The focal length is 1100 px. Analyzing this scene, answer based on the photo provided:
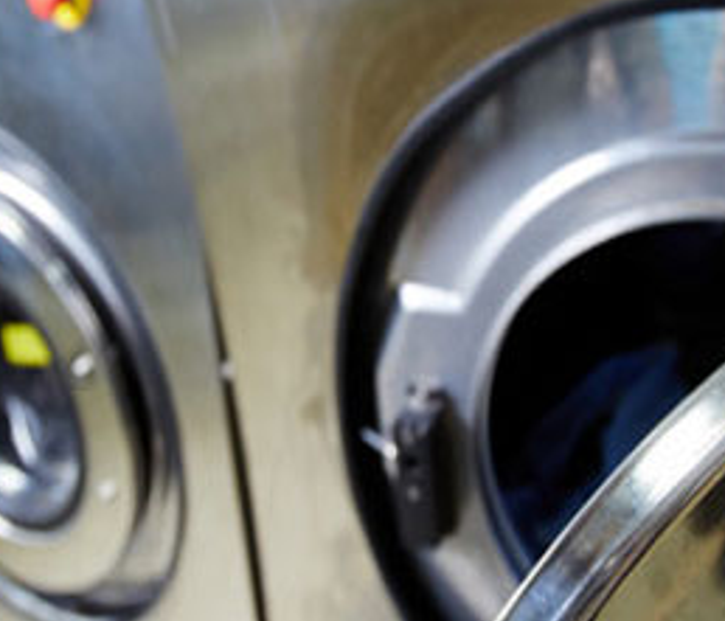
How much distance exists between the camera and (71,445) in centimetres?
128

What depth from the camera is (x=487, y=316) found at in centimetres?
75

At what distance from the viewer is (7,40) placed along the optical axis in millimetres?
989

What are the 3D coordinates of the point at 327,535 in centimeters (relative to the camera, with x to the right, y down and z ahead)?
(-3, 19, 94)

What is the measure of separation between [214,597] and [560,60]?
665 millimetres

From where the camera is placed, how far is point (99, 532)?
1.16m

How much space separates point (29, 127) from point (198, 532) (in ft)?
1.36

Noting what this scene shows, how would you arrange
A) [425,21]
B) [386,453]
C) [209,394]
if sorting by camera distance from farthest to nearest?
[209,394]
[386,453]
[425,21]

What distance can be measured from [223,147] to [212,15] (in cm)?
10

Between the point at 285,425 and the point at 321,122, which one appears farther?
the point at 285,425

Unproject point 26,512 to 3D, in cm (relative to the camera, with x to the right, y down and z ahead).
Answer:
(-39, 23, 127)

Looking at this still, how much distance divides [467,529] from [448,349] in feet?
0.48

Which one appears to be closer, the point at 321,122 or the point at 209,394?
the point at 321,122

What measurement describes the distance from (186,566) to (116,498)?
10cm

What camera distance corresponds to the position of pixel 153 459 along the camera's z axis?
1.09 metres

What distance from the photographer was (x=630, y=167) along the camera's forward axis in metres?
0.66

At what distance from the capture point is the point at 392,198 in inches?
31.0

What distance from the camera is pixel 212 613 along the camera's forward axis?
3.64 ft

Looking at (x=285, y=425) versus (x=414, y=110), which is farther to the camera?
(x=285, y=425)

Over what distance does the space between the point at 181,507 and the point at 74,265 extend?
0.26 m

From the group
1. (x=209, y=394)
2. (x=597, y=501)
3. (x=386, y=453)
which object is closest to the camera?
(x=597, y=501)

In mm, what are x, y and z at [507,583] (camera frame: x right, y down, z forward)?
(108, 203, 817)

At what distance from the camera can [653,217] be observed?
0.66 m
